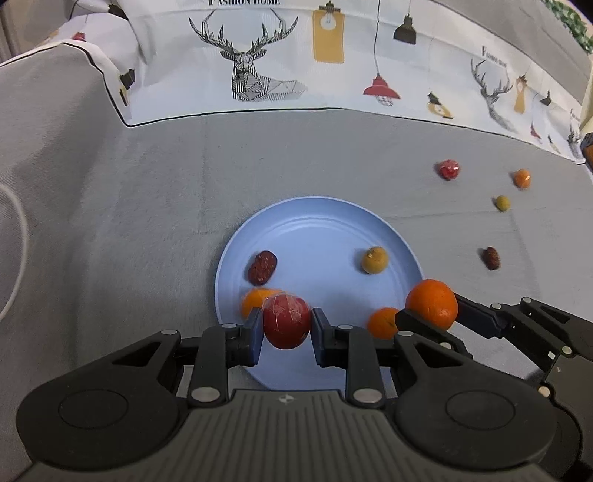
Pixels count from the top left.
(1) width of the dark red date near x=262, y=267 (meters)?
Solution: Something like 0.022 m.
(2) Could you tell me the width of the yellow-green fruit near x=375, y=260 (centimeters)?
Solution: Around 2.9 cm across.
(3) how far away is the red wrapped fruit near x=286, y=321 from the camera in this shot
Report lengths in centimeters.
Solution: Its depth is about 13.2 cm.
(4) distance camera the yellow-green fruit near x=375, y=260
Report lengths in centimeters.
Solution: Roughly 25.8 cm.
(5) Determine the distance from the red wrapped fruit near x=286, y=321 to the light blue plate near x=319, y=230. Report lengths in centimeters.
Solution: The distance is about 16.1 cm.
